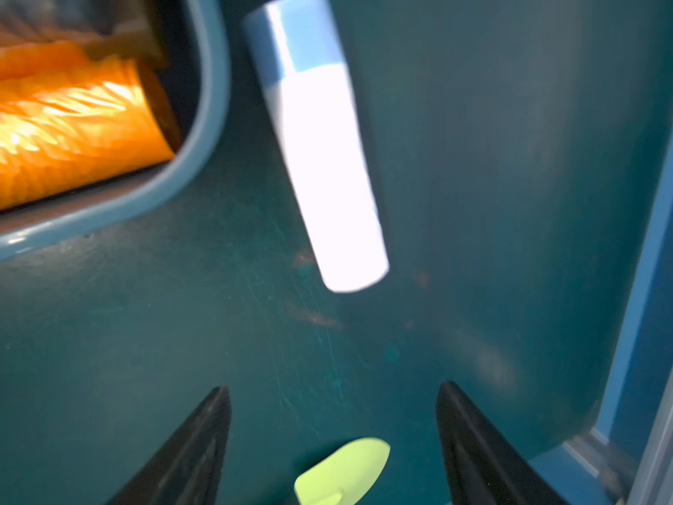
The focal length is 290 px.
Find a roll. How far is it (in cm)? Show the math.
Location: (320, 155)
Endpoints: (282, 154), (360, 132)
Span in the image = sqrt((360 - 282)^2 + (154 - 132)^2) = 81 px
Physical span ≈ 4.5 cm
Depth = focal length * physical span / span in the image = 290 * 4.5 / 81 = 16.1 cm
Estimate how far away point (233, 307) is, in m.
0.205
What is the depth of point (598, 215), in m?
0.292
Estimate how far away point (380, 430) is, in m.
0.287
